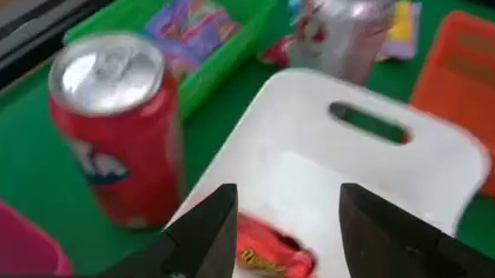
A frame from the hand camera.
- true width of the red can: 2.2 in
- the red can distance to camera: 7.1 in
- depth reading for the white tray: 12.0 in
